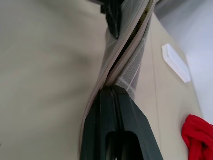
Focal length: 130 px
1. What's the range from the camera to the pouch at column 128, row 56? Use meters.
Maybe 0.094m.
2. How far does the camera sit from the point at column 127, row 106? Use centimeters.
6.6cm or so.
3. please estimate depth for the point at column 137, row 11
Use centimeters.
Depth: 8.9cm.
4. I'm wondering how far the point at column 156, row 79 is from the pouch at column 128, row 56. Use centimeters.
Roughly 34.9cm.
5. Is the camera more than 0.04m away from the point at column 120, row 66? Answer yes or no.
Yes
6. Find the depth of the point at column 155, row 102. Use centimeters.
The camera is 35.7cm from the point at column 155, row 102.
